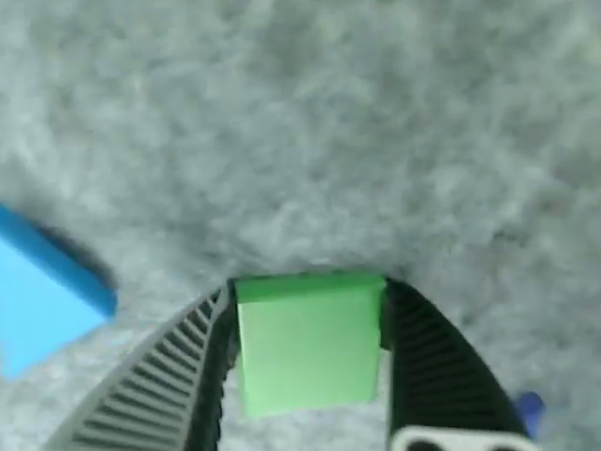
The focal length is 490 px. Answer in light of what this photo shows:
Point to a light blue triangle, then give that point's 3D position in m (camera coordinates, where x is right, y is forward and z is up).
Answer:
(40, 291), at (-0.057, 0.108, -0.014)

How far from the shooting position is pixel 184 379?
91 mm

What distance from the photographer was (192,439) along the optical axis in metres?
0.080

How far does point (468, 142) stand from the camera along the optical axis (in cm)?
10.4

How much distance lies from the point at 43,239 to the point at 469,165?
94 millimetres

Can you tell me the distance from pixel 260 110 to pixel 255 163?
11mm

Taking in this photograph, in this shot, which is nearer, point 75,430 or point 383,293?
point 75,430

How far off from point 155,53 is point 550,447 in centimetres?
16.1

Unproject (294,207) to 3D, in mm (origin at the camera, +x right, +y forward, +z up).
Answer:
(-1, 107, 4)

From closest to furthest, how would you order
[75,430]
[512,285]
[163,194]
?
[75,430] < [163,194] < [512,285]

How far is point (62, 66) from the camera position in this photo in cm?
9.0

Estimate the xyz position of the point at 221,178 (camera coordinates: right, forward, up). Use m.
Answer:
(-0.016, 0.102, 0.010)

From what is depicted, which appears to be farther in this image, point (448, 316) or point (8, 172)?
point (448, 316)

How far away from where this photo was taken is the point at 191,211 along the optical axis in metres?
0.106

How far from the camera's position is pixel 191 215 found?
4.17 inches

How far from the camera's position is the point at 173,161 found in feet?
0.329

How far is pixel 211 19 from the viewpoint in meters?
0.088

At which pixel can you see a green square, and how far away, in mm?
[308,346], 121 mm
